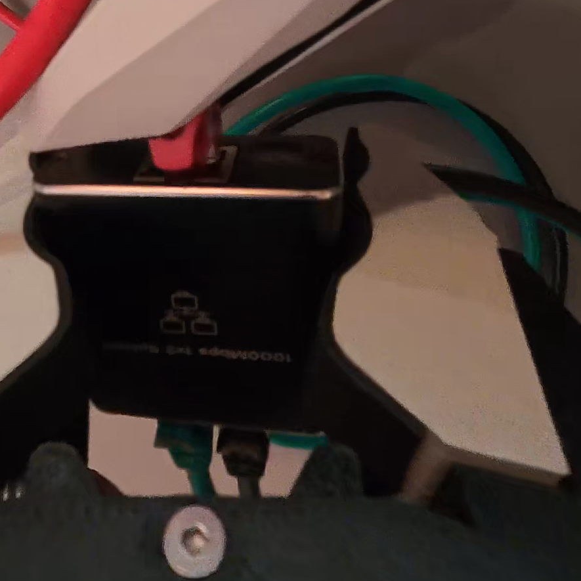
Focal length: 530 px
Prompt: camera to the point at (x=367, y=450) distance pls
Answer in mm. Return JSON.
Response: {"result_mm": 77}

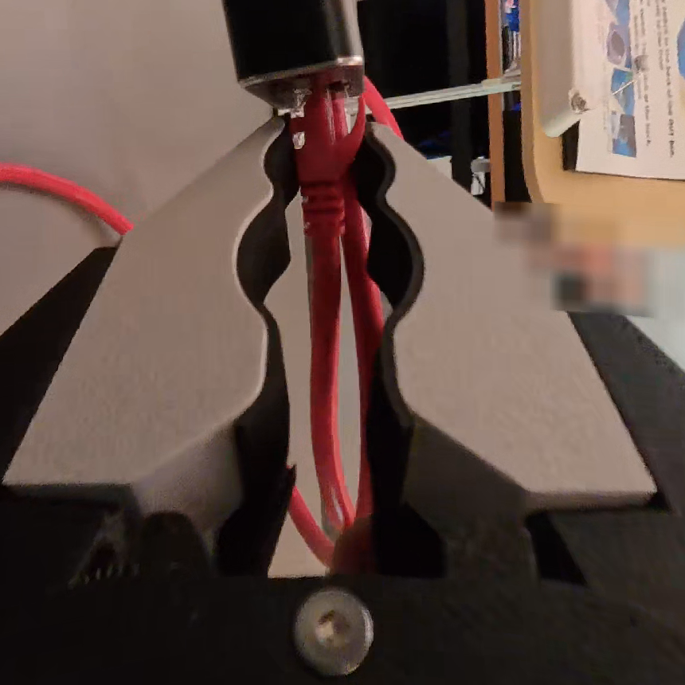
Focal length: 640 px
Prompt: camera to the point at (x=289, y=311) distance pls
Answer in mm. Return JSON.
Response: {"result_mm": 415}

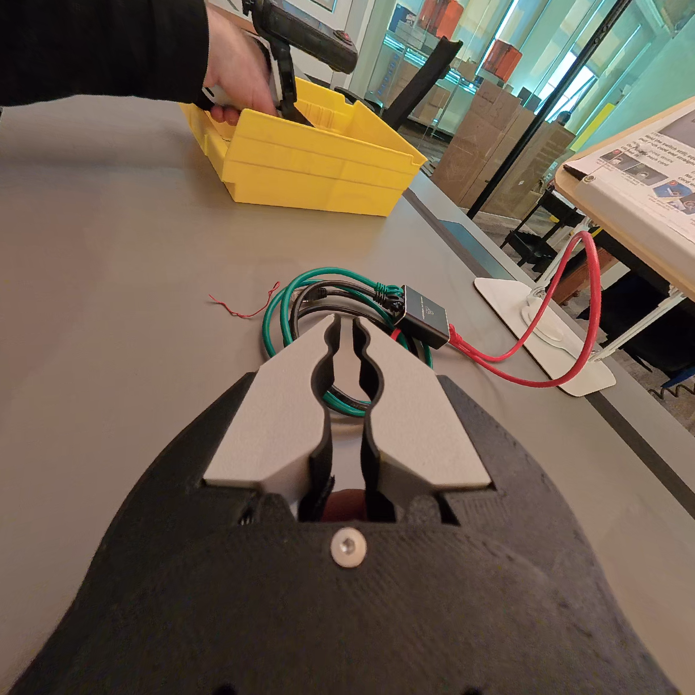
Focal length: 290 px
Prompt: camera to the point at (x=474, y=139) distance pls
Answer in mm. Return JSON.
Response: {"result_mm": 2929}

